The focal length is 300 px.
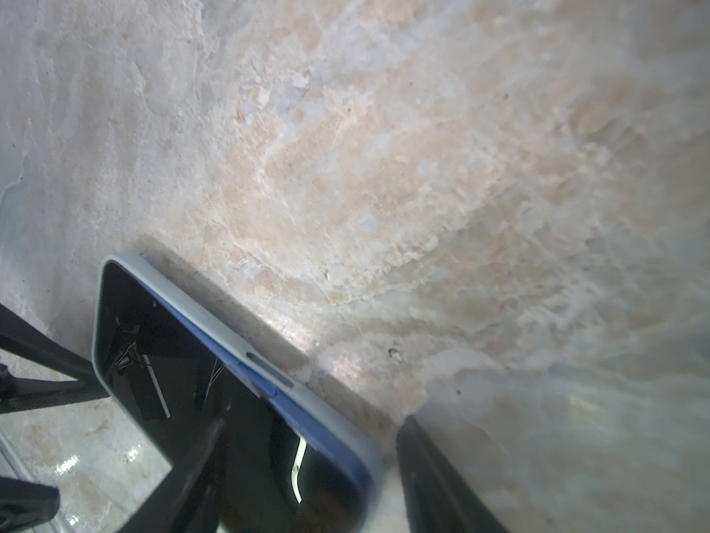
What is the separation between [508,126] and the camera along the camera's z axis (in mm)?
85

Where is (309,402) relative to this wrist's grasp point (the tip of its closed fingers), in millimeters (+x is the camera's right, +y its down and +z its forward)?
(-2, -6, 10)

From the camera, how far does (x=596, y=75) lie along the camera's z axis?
0.079 m

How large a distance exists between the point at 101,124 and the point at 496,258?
0.190 metres

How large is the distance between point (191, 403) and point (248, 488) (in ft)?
0.132

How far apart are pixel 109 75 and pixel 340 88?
0.128 meters

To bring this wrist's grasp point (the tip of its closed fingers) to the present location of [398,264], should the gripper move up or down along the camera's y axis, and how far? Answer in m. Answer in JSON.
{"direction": "up", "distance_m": 0.051}

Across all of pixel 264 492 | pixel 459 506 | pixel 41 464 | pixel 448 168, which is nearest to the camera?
pixel 459 506

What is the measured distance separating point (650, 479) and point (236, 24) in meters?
0.179

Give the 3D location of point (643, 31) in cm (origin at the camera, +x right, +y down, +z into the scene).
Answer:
(6.2, -4.8, 7.6)

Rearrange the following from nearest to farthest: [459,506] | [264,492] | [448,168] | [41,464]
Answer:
[459,506] → [448,168] → [264,492] → [41,464]

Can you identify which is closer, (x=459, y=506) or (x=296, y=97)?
(x=459, y=506)

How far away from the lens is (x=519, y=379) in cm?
9.0

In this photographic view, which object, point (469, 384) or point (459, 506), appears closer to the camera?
point (459, 506)

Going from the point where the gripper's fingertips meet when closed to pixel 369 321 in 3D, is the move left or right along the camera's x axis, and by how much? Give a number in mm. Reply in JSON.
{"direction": "right", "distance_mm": 19}

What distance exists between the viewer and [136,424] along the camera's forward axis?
0.452 feet

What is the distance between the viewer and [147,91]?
126mm

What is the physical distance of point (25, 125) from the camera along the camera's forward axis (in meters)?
0.164

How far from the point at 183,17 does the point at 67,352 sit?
16.6cm

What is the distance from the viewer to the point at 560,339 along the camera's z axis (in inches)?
3.39

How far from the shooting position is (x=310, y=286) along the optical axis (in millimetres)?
108

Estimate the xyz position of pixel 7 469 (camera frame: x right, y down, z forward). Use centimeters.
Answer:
(-30.7, 16.9, 22.1)

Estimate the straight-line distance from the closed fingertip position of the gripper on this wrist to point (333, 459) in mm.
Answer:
10

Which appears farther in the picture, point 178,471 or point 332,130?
point 332,130

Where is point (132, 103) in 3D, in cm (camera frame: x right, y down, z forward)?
(-10.7, -7.4, 13.0)

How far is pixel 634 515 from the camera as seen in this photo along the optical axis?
0.278ft

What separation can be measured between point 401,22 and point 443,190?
0.157ft
